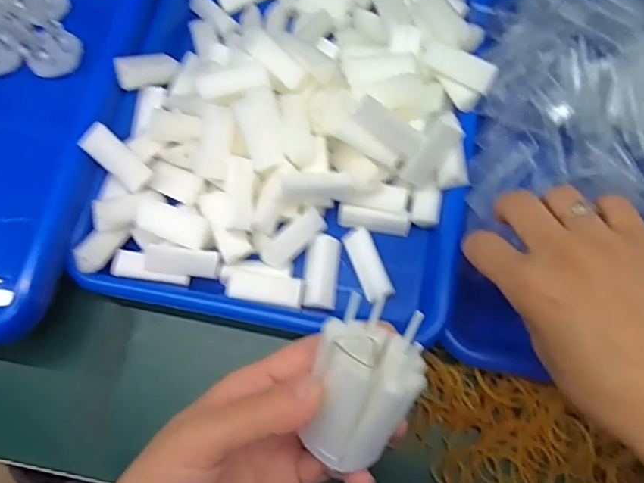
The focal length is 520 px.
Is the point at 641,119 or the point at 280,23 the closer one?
the point at 641,119

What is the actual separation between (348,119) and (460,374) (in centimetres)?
16.8

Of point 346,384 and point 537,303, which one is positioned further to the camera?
point 537,303

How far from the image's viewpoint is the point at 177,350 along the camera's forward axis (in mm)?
351

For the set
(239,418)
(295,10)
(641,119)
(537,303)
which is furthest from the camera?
(295,10)

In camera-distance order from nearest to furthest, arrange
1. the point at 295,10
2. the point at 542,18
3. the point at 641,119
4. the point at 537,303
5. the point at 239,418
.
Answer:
the point at 239,418 < the point at 537,303 < the point at 641,119 < the point at 542,18 < the point at 295,10

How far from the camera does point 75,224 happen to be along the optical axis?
335mm

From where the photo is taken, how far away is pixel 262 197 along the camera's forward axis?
1.075 ft

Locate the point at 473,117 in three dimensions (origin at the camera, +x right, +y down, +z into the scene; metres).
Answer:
(0.101, -0.083, 0.344)

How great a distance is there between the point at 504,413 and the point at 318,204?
0.169 meters

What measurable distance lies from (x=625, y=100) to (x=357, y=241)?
186 millimetres

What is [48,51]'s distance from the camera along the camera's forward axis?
0.366 meters

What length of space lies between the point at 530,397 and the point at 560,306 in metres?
0.097

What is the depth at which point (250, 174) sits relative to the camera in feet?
1.061

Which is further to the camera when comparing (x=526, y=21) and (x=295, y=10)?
(x=295, y=10)

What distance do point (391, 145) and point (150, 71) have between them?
0.604ft

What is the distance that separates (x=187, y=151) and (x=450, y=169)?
166mm

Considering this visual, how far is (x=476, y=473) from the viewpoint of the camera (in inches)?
12.09

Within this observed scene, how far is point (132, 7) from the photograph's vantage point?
372mm

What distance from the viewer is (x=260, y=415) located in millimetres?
213

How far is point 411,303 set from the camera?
33.3 centimetres

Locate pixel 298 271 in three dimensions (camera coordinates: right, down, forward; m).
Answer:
(-0.016, 0.019, 0.341)

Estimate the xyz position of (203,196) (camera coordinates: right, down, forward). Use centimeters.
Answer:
(-7.7, -2.9, 33.4)
